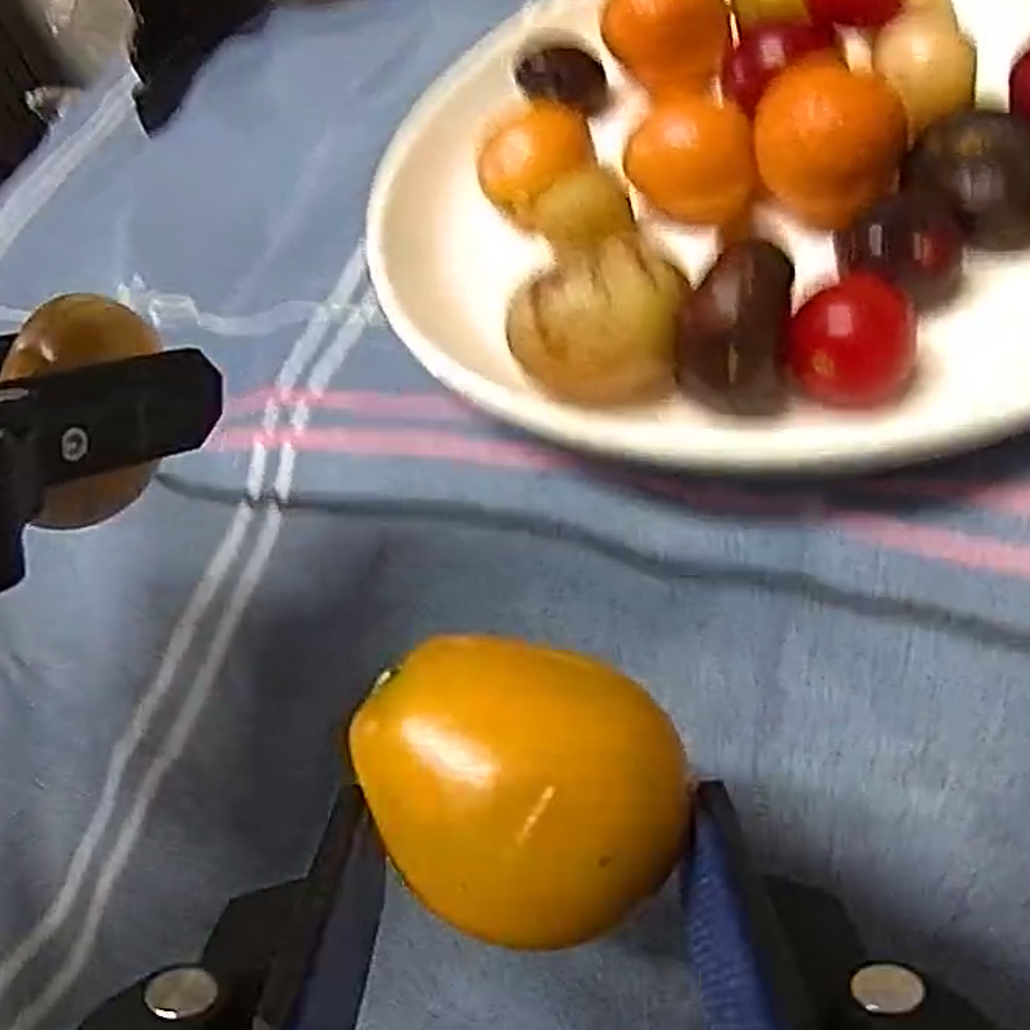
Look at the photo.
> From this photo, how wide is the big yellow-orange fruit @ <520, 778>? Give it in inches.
1.6
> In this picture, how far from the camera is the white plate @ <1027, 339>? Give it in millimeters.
199
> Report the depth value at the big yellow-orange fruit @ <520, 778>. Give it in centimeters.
10.1
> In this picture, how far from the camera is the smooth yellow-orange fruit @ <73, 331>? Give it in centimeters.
15.8
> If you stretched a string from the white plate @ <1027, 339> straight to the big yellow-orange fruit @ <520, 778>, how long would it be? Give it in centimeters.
17.1
